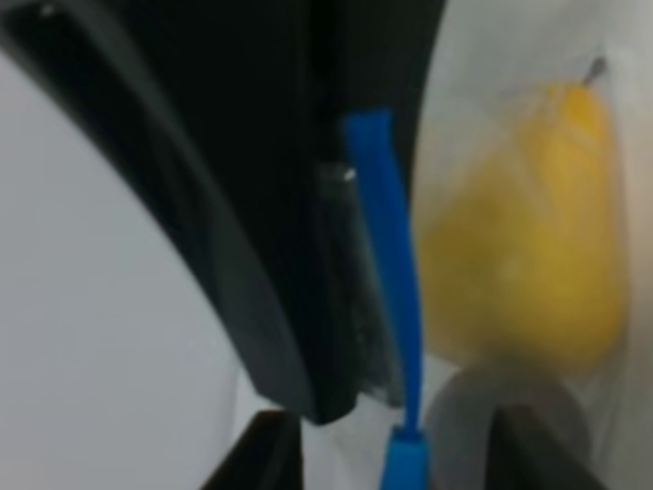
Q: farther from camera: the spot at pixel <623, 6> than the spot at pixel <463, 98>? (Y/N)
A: N.
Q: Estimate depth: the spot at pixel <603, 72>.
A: 27cm.
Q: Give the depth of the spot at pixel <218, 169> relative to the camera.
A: 11cm.
